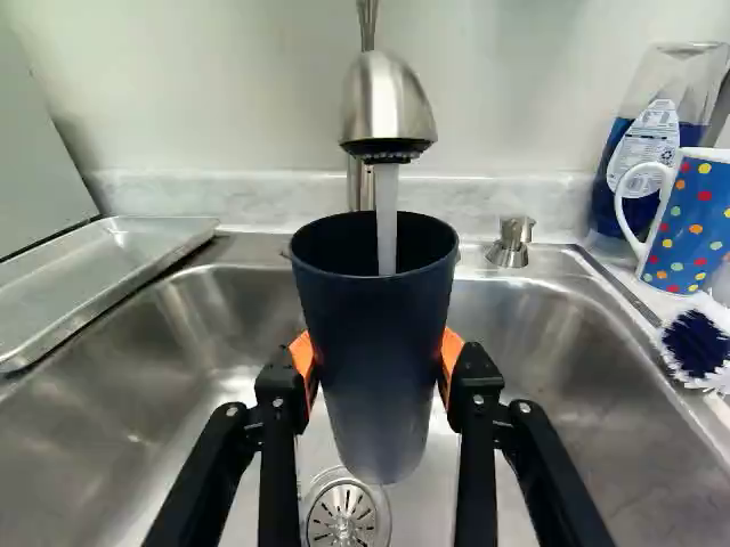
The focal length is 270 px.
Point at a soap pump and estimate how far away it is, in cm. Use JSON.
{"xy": [511, 244], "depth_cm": 35.7}
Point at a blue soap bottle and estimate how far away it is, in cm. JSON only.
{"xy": [616, 158], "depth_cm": 33.3}
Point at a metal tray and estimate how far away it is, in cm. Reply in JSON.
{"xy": [96, 268], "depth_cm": 37.8}
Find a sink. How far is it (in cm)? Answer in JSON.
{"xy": [548, 341], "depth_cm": 32.9}
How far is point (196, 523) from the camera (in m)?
0.084
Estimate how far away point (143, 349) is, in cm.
32.8
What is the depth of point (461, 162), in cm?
41.7
